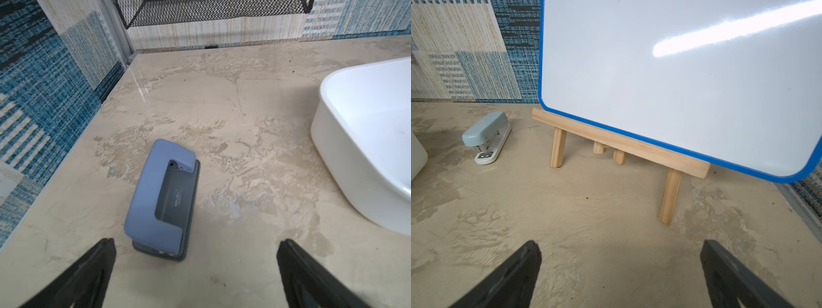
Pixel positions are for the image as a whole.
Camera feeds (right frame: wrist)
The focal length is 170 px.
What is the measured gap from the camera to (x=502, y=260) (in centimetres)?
18.5

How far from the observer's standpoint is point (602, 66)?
192mm

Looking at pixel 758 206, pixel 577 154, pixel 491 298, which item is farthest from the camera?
pixel 577 154

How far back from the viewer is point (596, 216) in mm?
219

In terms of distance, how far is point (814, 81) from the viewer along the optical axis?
12.1cm

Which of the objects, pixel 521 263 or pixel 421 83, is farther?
pixel 421 83

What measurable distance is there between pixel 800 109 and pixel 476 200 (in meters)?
0.361

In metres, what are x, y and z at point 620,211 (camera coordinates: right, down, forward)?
(0.005, 0.069, 0.224)

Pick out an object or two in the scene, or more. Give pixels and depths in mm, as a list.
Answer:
- wooden easel [670,158]: 165 mm
- stapler [487,137]: 281 mm

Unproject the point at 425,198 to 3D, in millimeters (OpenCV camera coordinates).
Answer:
(-261, 57, 242)

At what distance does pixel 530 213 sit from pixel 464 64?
44.8cm

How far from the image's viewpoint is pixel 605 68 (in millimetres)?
191

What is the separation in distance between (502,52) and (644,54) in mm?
416

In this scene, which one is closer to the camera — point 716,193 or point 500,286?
point 500,286

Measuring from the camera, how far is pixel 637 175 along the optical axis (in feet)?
0.878

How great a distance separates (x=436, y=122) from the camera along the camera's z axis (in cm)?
38.8

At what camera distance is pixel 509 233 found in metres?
0.206

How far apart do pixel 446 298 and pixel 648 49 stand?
0.946ft
